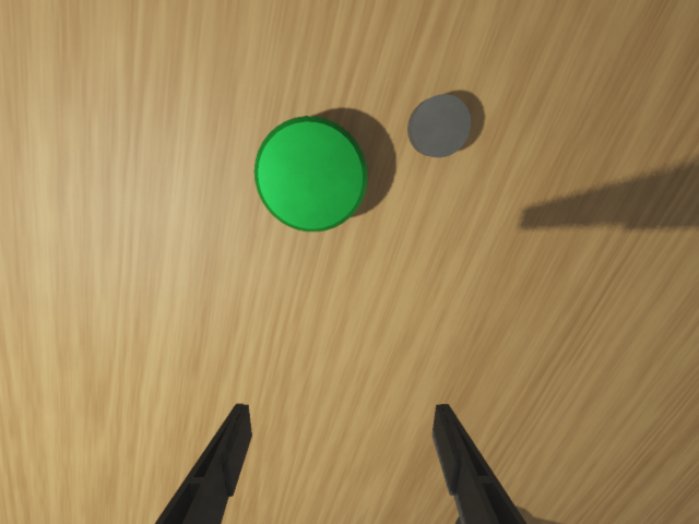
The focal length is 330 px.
distance from camera to the cap near (439, 126): 24.6 cm
larger camera distance the can near (310, 174) or the spot at pixel (257, 326): the spot at pixel (257, 326)
the spot at pixel (11, 27) depth value: 23.5 cm
depth reading for the spot at pixel (622, 121): 26.5 cm
measured depth of the spot at pixel (566, 66): 25.0 cm
the spot at pixel (498, 67) camera depth: 25.0 cm
